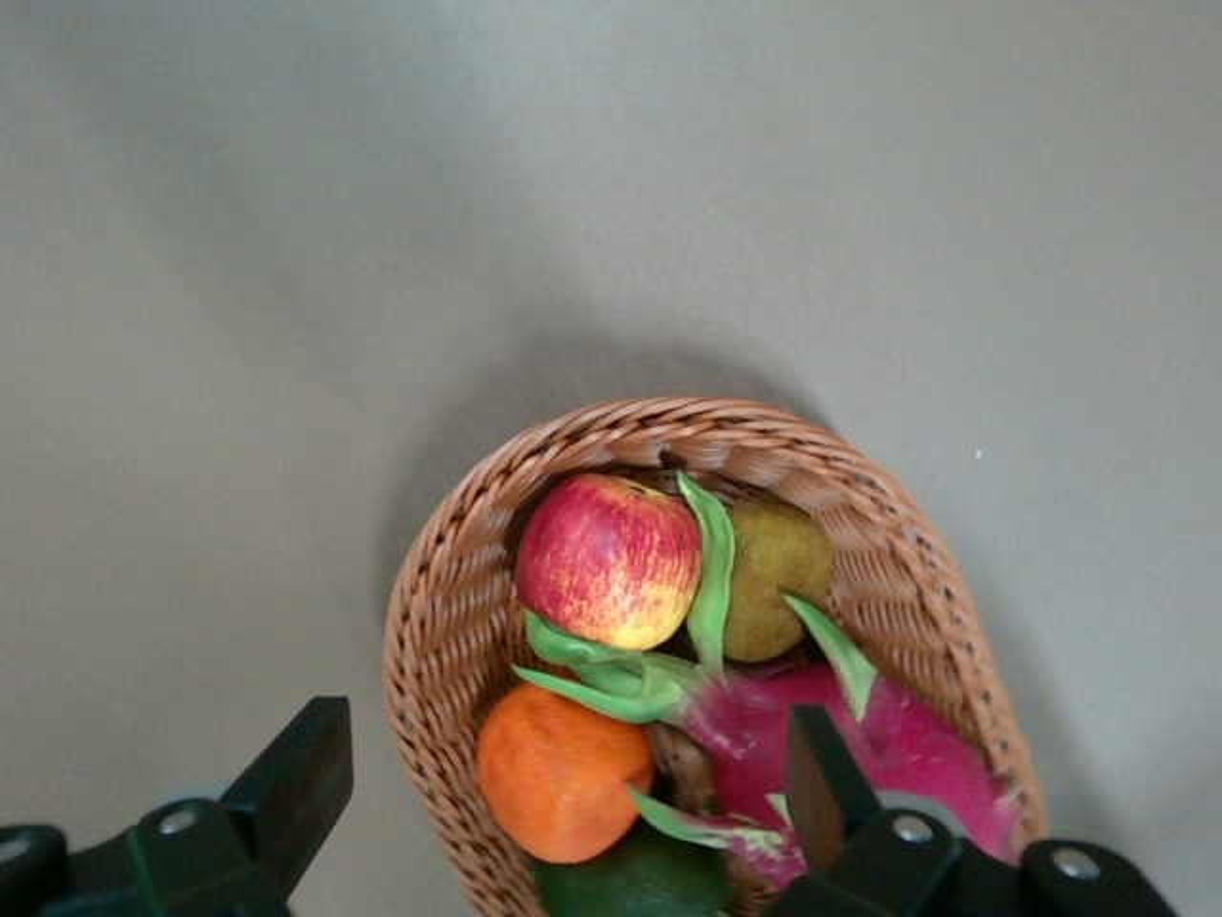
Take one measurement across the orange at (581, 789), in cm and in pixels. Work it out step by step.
Actual size ≈ 7.1 cm
Endpoints: (479, 749), (637, 811)
Size in the image = √((637 - 479)² + (811 - 749)²) = 170 px
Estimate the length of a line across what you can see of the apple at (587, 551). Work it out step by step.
Actual size ≈ 7.0 cm
Endpoints: (525, 527), (694, 592)
Size in the image = √((694 - 525)² + (592 - 527)²) = 181 px
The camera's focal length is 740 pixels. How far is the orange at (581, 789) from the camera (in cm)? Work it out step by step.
Distance from the camera = focal length × actual size / size in the image = 740 × 7.1 / 170 = 30.9 cm
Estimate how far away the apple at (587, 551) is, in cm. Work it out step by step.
Distance from the camera = focal length × actual size / size in the image = 740 × 7.0 / 181 = 28.6 cm
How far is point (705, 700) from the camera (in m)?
0.292
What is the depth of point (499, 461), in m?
0.285
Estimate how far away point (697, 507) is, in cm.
29.4
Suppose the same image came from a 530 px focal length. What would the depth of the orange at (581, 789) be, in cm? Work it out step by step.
Distance from the camera = focal length × actual size / size in the image = 530 × 7.1 / 170 = 22.1 cm
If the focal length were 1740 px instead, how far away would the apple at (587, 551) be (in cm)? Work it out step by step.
Distance from the camera = focal length × actual size / size in the image = 1740 × 7.0 / 181 = 67.3 cm
